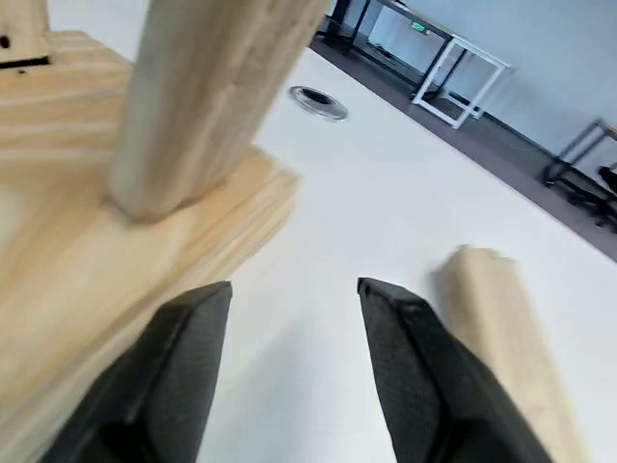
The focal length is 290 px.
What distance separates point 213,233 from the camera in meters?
0.12

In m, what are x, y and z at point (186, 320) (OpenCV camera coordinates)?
(-0.028, 0.016, 0.068)

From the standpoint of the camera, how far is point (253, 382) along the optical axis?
116 mm

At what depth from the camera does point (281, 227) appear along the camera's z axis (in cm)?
17.4

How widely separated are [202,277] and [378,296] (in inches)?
2.84

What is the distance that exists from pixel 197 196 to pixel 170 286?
4.4 cm

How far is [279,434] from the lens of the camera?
0.11m

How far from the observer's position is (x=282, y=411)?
0.370 ft

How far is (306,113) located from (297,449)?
295 millimetres

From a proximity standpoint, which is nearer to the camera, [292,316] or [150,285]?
[150,285]

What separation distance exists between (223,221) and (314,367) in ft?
0.25

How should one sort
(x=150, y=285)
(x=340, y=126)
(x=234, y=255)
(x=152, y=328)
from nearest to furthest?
(x=152, y=328)
(x=150, y=285)
(x=234, y=255)
(x=340, y=126)

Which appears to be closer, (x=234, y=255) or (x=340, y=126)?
(x=234, y=255)

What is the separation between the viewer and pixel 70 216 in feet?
0.35

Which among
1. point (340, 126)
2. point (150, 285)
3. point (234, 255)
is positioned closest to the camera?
point (150, 285)

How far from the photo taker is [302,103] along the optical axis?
0.32 metres

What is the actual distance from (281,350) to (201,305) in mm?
63

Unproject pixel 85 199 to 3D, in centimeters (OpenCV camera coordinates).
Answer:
(-8.4, -2.0, 11.2)

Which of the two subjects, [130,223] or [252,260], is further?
[252,260]

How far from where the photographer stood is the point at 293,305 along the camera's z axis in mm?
144

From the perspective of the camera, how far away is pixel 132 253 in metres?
0.10

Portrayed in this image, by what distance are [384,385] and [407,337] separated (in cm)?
1.9

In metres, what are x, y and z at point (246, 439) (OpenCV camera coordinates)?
(-0.021, 0.066, 0.102)
